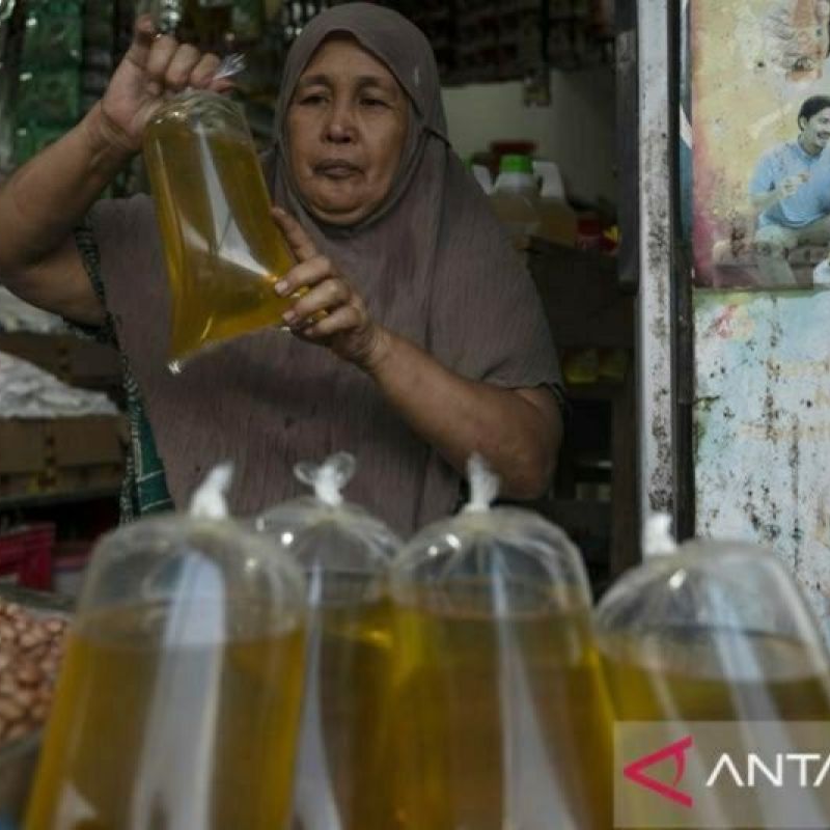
Q: Which of these two is further from the camera: the plastic bag of cooking oil at pixel (213, 222), the red plastic crate at pixel (7, 556)?
A: the red plastic crate
Q: Tell me how far into the scene the plastic bottle at pixel (517, 198) sits, measured from the camera. Give it in m.
A: approx. 2.64 m
